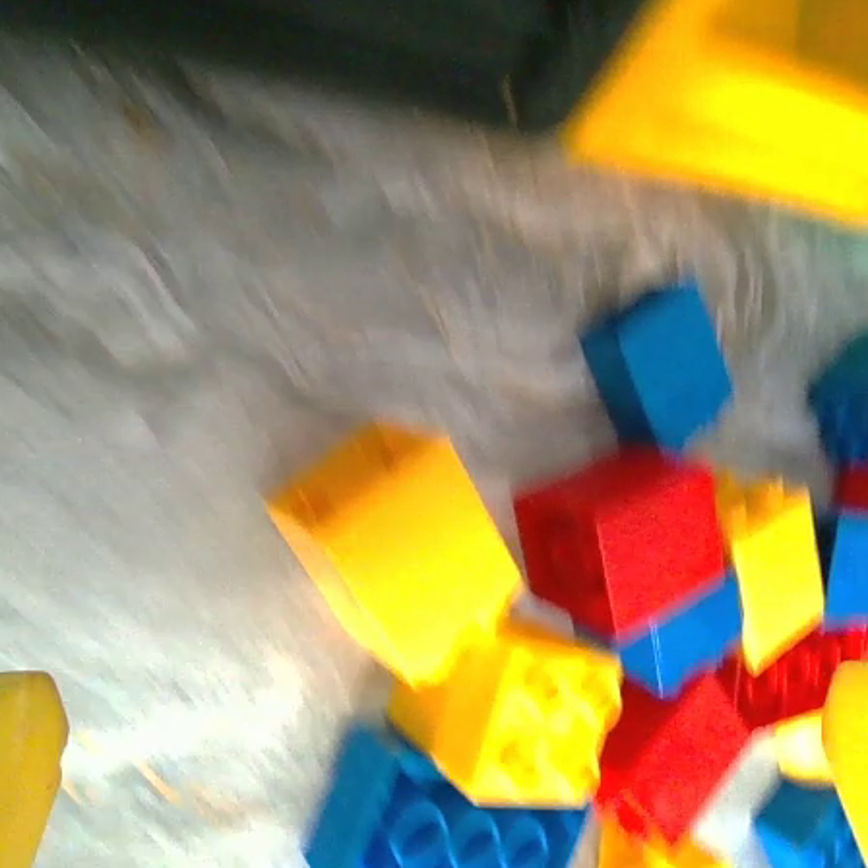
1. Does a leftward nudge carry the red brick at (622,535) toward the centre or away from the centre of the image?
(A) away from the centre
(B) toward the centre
(B)
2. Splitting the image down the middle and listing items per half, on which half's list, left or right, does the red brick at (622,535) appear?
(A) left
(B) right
(B)
